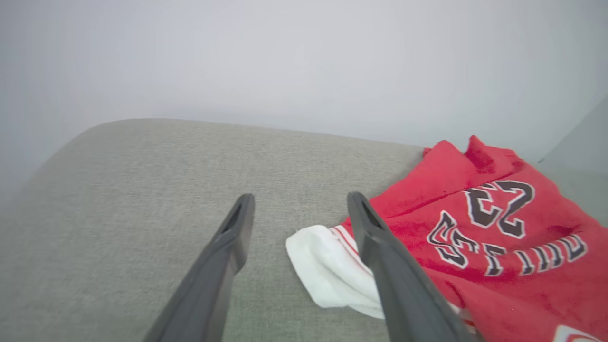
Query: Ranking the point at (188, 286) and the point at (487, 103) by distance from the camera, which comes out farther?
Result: the point at (487, 103)
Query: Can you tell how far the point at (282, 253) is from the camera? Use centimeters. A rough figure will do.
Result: Somewhere near 21 centimetres.
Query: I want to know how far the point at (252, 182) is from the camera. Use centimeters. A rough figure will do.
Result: The camera is 27 centimetres from the point at (252, 182).
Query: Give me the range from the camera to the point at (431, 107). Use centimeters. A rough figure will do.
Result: It's about 50 centimetres away.
